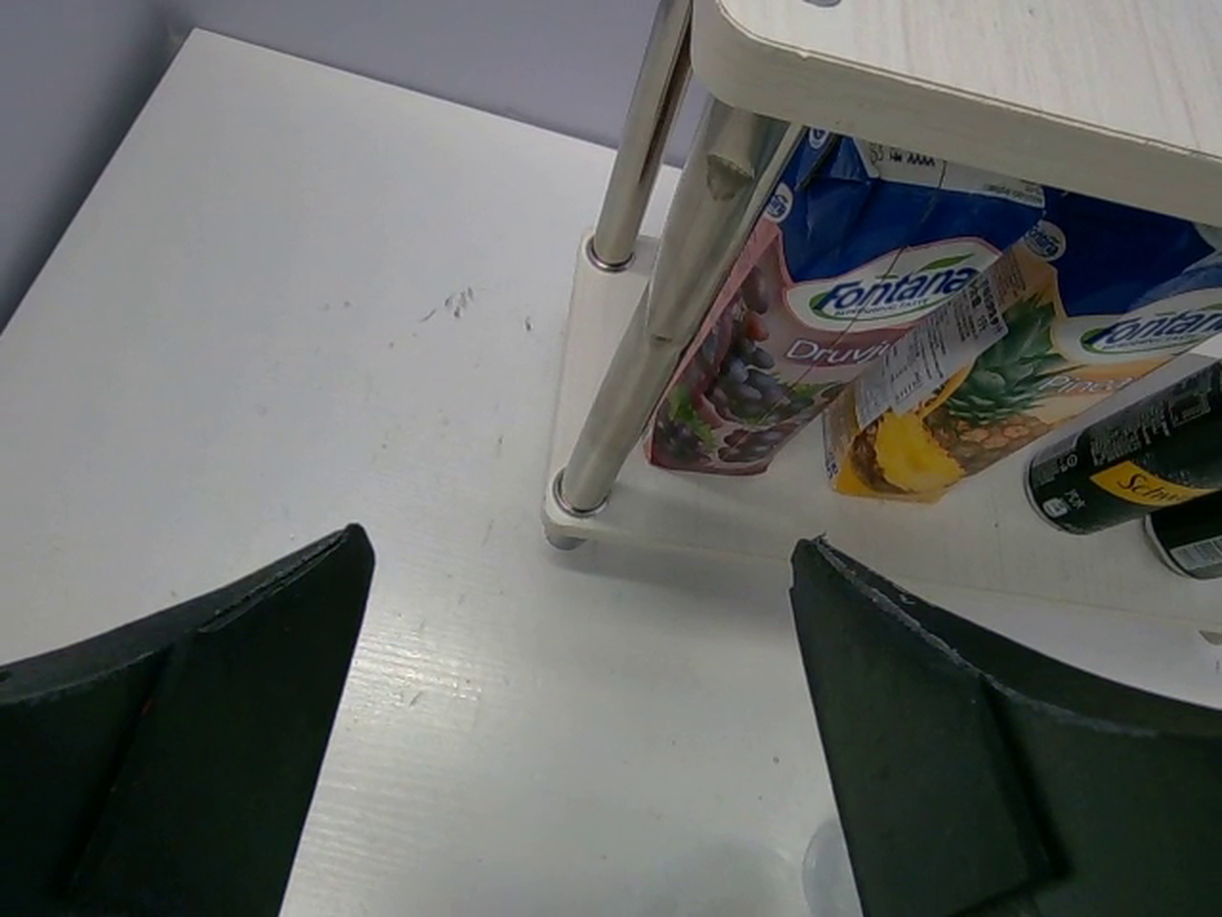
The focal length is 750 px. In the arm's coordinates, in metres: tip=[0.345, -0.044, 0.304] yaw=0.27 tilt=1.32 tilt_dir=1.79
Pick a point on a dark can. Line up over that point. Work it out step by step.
Dark can: at (1152, 457)
Going straight down, the gripper lands at: (485, 715)
Gap right in the image ≈ 0.311 m
Gap up in the image ≈ 0.117 m
Image right, in the arm's axes = (cos(yaw), sin(yaw)) = (cos(0.27), sin(0.27)) = (0.964, 0.267)
Image up, in the arm's axes = (-sin(yaw), cos(yaw)) = (-0.267, 0.964)
Move = gap right × image right + gap up × image up = 0.311 × (0.964, 0.267) + 0.117 × (-0.267, 0.964) = (0.269, 0.196) m
New position = tip + move = (0.345, -0.044) + (0.269, 0.196) = (0.614, 0.152) m
Length of the move = √(0.269² + 0.196²) = 0.333 m
Already lined up (within 0.02 m)? 0.333 ≥ 0.02, so no
